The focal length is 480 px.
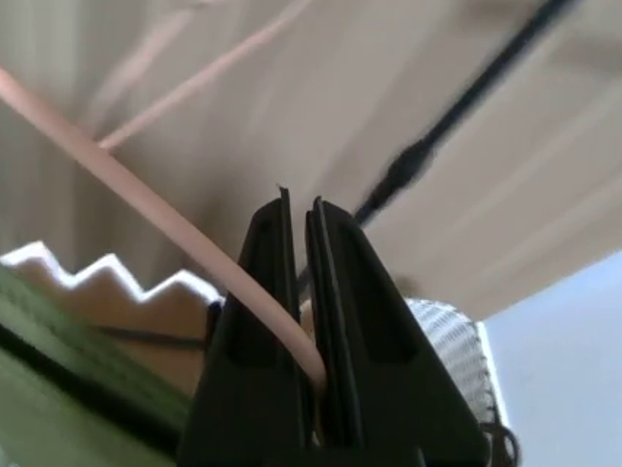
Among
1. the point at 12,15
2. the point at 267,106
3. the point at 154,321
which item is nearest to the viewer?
the point at 12,15

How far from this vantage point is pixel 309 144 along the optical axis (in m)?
0.928

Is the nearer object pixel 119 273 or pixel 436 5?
pixel 436 5

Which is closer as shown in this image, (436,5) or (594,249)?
(436,5)

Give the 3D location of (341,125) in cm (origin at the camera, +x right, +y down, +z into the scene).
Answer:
(5.5, -20.1, 89.1)

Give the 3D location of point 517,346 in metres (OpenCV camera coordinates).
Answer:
(0.529, 0.292, 1.272)

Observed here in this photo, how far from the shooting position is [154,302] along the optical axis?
1154mm

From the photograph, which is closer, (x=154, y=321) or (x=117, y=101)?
(x=117, y=101)

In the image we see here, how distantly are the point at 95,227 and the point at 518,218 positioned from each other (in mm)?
894

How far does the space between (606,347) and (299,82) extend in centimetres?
87.4

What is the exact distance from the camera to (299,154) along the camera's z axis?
3.118 feet

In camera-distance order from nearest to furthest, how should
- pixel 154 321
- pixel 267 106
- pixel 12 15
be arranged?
pixel 12 15 → pixel 267 106 → pixel 154 321

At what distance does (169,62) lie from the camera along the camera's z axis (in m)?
0.707

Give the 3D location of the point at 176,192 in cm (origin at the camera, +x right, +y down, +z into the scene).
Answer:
(-28.9, -8.7, 99.0)

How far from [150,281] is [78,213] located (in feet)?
0.861

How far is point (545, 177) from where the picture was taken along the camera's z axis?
2.730 ft

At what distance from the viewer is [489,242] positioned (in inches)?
39.97

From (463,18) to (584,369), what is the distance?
83.4 centimetres

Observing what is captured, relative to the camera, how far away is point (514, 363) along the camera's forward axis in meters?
1.279

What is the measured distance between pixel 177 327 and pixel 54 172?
480mm

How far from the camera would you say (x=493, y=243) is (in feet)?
3.352

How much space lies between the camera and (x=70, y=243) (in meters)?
1.094

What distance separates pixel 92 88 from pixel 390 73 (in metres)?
0.484
